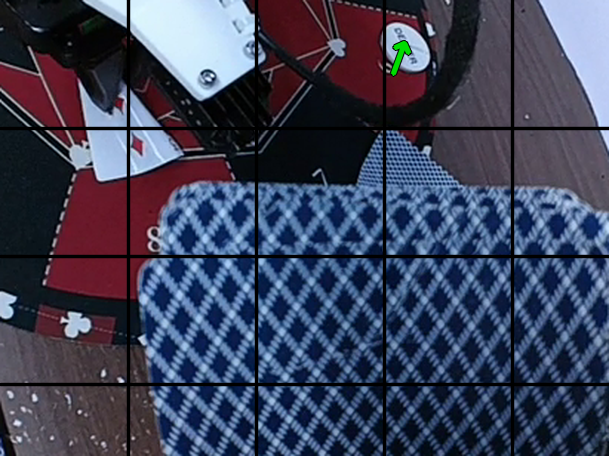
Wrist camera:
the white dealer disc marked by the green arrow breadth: 0.048 metres.
